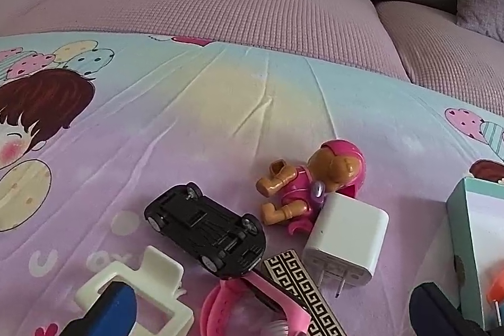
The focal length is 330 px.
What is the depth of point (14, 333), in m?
0.130
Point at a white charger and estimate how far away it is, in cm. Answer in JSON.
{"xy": [347, 238], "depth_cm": 17.8}
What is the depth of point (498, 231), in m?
0.218
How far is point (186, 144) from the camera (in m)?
0.237
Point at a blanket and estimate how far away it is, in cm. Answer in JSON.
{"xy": [17, 173], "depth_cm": 19.9}
